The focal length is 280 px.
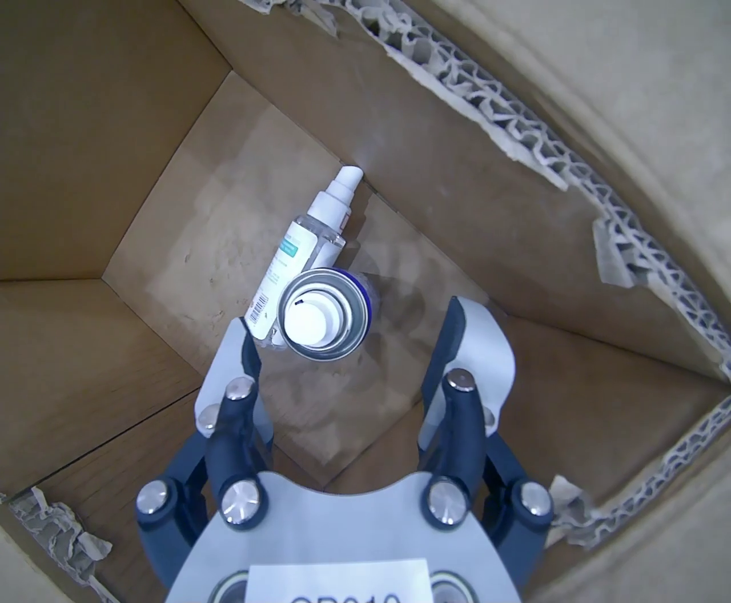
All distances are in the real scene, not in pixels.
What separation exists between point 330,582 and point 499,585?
3.3 centimetres

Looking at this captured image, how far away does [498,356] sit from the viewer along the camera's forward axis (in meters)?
0.088

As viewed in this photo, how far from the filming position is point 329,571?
0.050 metres

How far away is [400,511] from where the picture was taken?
58 mm

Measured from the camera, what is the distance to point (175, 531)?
0.064 metres

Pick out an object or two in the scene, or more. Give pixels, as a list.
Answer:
- aerosol can (322, 321)
- spray bottle (302, 252)

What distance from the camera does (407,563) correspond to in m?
0.049

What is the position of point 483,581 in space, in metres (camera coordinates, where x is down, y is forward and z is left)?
(0.053, 0.051, -0.025)

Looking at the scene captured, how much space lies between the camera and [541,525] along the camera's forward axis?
6.3cm

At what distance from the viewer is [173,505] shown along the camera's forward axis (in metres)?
0.068

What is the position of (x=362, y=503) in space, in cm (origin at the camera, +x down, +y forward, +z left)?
(4.2, 5.9, -0.2)

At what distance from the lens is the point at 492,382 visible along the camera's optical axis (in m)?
0.085

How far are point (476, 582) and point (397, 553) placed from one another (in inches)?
0.65

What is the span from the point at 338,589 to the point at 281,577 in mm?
11
